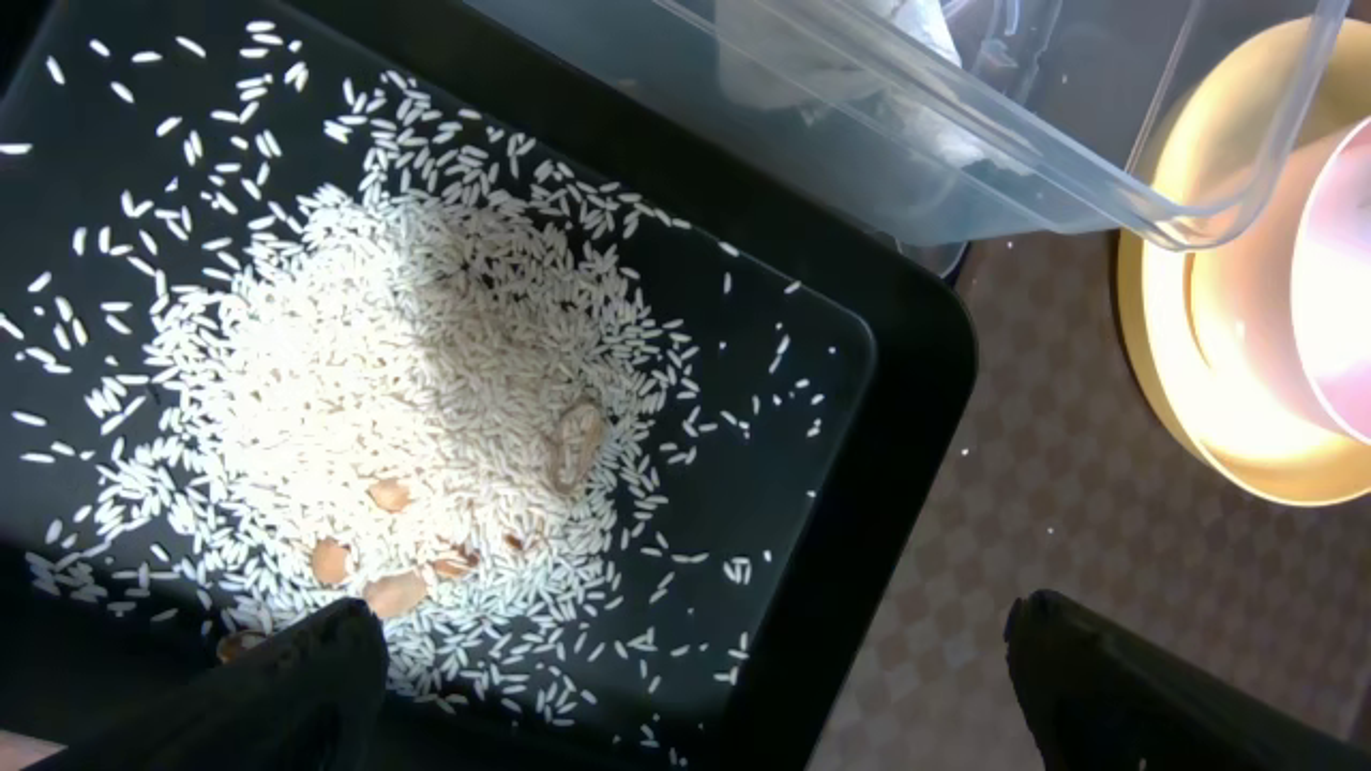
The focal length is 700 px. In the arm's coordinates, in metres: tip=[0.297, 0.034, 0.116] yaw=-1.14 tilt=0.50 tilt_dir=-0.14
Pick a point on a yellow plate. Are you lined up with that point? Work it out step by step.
Yellow plate: pixel (1297, 463)
Where the gripper would land: (573, 481)
Offset right in the image ≈ 0.295 m
Offset up in the image ≈ -0.005 m, after correcting for the viewing angle (in raw pixels, the point is above the landing spot)
Image right, in the arm's axes = (cos(yaw), sin(yaw)) = (cos(-1.14), sin(-1.14)) = (0.418, -0.909)
Image up, in the arm's axes = (-sin(yaw), cos(yaw)) = (0.909, 0.418)
Move = offset right * image right + offset up * image up = 0.295 * (0.418, -0.909) + (-0.005) * (0.909, 0.418) = (0.119, -0.270) m
Goal = tip + move = (0.297, 0.034) + (0.119, -0.270) = (0.416, -0.236) m
Length of the move = sqrt(0.119^2 + (-0.270)^2) = 0.295 m
Lined up (within 0.02 m)? 0.295 >= 0.02, so no
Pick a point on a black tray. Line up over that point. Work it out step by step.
Black tray: pixel (431, 35)
Where the gripper would land: (573, 481)
Offset right in the image ≈ -0.040 m
Offset up in the image ≈ 0.122 m
Image right, in the arm's axes = (cos(yaw), sin(yaw)) = (cos(-1.14), sin(-1.14)) = (0.418, -0.909)
Image up, in the arm's axes = (-sin(yaw), cos(yaw)) = (0.909, 0.418)
Move = offset right * image right + offset up * image up = -0.040 * (0.418, -0.909) + 0.122 * (0.909, 0.418) = (0.094, 0.087) m
Goal = tip + move = (0.297, 0.034) + (0.094, 0.087) = (0.391, 0.121) m
Length of the move = sqrt(0.094^2 + 0.087^2) = 0.128 m
Already lined up (within 0.02 m)? 0.128 >= 0.02, so no
